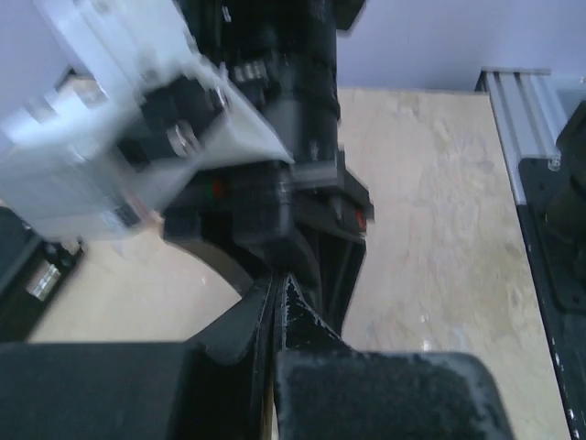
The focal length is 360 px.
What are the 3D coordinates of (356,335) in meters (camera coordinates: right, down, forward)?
(0.054, 0.105, 0.333)

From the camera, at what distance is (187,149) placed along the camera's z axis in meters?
0.091

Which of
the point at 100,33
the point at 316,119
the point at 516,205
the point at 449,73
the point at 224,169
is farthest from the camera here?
the point at 449,73

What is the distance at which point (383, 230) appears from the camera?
0.402m

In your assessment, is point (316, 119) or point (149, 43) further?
point (316, 119)

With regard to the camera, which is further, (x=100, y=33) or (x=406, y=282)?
(x=406, y=282)

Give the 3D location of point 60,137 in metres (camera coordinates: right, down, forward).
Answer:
(-0.056, -0.020, 0.083)

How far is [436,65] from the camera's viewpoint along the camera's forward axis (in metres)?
0.559

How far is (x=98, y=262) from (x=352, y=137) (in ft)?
1.163

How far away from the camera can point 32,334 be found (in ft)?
1.142

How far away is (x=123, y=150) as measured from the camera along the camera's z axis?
0.287ft

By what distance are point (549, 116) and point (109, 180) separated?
58.3 centimetres

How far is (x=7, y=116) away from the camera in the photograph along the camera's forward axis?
0.557 meters

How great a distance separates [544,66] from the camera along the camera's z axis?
0.538m

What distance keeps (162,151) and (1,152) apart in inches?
1.51

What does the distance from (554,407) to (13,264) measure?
1.610ft

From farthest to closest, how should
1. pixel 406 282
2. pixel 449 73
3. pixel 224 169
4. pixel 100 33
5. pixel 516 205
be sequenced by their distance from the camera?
pixel 449 73 > pixel 516 205 > pixel 406 282 > pixel 224 169 > pixel 100 33

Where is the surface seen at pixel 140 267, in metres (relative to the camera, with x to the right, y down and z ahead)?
(-0.173, 0.048, 0.389)

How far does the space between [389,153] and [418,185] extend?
0.212ft

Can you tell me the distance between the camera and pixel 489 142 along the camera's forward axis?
47.8 cm

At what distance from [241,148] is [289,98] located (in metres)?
0.049

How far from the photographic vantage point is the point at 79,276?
0.386 m
